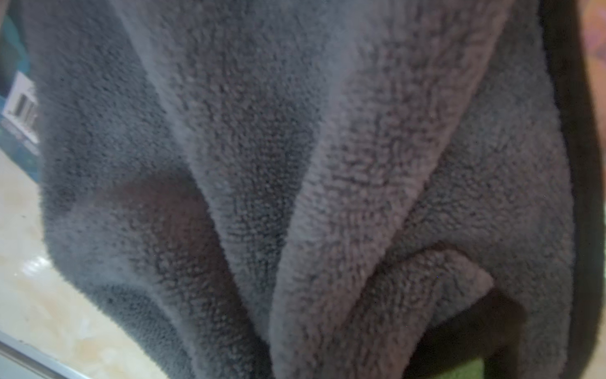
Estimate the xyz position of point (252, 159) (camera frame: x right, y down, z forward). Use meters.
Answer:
(-0.012, -0.007, 0.073)

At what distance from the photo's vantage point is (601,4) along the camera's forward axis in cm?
6.3

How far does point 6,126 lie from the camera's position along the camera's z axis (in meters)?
0.12

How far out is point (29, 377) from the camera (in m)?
0.17

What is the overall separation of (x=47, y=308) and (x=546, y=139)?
0.21m

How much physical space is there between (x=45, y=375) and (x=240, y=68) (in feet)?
0.64

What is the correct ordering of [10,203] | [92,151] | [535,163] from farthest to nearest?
[10,203] > [92,151] > [535,163]

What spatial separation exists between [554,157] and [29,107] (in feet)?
0.58

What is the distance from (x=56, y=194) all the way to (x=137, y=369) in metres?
0.10

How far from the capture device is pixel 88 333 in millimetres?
144

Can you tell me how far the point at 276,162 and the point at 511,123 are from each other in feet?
0.20

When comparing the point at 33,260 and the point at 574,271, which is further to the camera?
the point at 33,260

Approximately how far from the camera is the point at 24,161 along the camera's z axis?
12.6 cm

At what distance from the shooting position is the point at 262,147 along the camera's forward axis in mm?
72

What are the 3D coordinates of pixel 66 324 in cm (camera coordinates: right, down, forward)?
(-11.5, 6.2, 14.6)

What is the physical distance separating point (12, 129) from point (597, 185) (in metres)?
0.20

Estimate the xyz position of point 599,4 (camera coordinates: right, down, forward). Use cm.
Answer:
(7.4, -4.3, 6.3)

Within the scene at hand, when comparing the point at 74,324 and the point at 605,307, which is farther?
the point at 74,324

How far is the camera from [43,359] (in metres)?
0.16

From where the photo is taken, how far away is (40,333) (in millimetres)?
153

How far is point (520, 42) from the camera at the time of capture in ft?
0.22

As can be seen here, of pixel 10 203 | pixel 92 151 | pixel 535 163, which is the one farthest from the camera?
pixel 10 203
